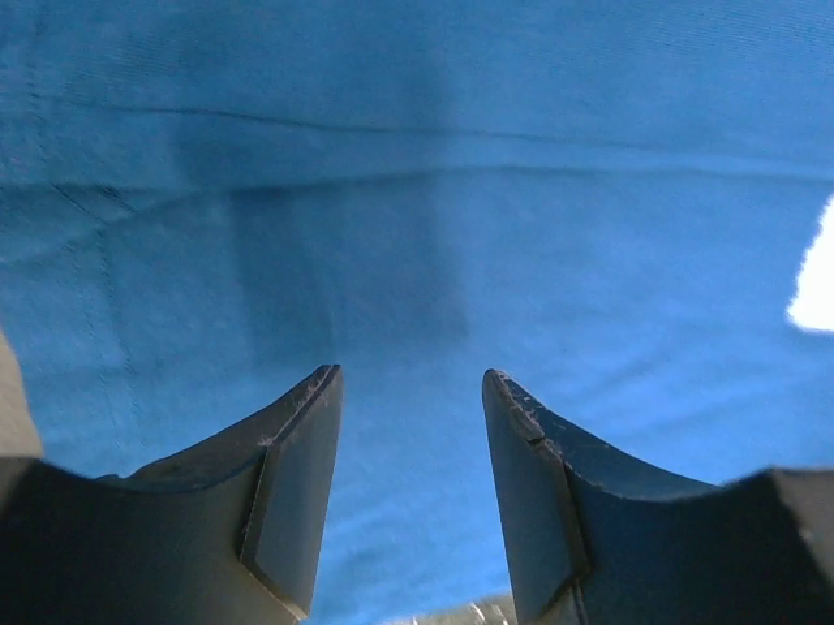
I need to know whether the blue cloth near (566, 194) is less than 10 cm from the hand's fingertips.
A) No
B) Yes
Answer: B) Yes
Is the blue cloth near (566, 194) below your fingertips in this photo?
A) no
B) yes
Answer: A) no
